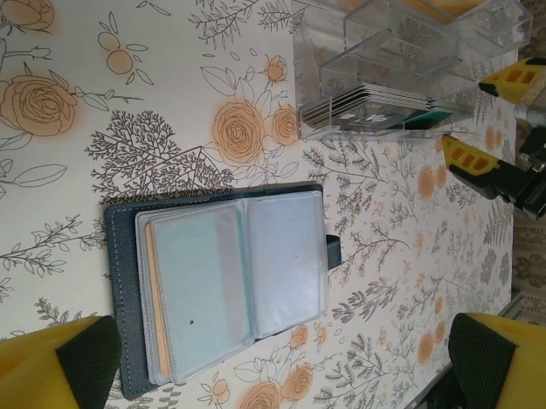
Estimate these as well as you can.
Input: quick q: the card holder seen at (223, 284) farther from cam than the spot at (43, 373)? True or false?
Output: True.
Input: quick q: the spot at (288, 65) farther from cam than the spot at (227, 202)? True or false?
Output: True.
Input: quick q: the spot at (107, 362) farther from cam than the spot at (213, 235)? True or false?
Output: False.
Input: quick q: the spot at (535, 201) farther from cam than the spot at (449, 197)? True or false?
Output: False.
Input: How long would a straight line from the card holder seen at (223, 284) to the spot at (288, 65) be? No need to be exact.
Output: About 16 cm apart.
